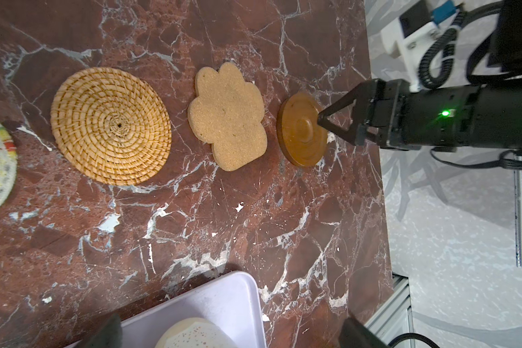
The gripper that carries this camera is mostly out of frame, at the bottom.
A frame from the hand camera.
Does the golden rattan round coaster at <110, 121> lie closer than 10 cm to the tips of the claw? No
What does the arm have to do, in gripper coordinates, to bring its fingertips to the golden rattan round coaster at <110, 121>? Left by 11.3 cm, up by 5.4 cm, forward by 17.1 cm
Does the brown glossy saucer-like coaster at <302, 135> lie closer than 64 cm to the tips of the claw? Yes
